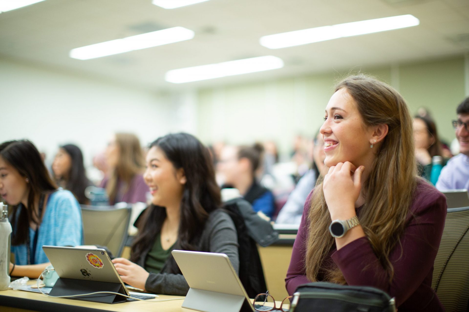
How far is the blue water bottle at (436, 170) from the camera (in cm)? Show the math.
Edges: (438, 155), (434, 185)
Physical size ≈ 23.6 cm
Apparent size = √((438 - 434)² + (185 - 155)²) = 30 px
Focal length ≈ 420 px
Depth = focal length · physical size / apparent size = 420 · 23.6 / 30 = 330.4 cm
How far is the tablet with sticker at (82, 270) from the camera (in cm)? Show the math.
Edges: (42, 246), (128, 294)
Physical size ≈ 35.7 cm
Apparent size = √((128 - 42)² + (294 - 246)²) = 98 px
Depth = focal length · physical size / apparent size = 420 · 35.7 / 98 = 153.0 cm
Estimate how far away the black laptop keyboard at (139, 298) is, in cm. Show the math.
Edges: (126, 298), (155, 296)
Physical size ≈ 10.7 cm
Apparent size = √((155 - 126)² + (298 - 296)²) = 29 px
Depth = focal length · physical size / apparent size = 420 · 10.7 / 29 = 155.0 cm
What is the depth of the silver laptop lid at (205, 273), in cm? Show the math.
Edges: (172, 251), (247, 296)
Physical size ≈ 27.4 cm
Apparent size = √((247 - 172)² + (296 - 251)²) = 87 px
Depth = focal length · physical size / apparent size = 420 · 27.4 / 87 = 132.3 cm
